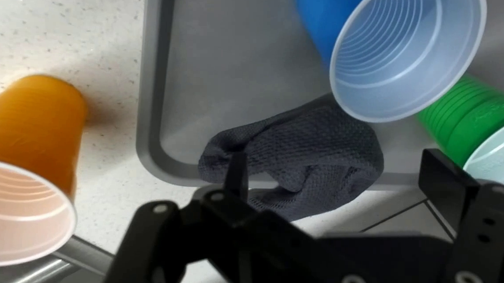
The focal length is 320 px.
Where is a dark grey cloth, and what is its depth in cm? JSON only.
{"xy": [310, 145], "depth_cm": 29.4}
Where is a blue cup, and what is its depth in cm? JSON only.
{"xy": [395, 23], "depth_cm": 23.1}
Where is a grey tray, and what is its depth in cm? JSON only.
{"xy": [232, 67], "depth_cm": 29.0}
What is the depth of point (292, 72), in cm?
30.8
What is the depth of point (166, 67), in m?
0.275
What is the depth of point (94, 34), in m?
0.249
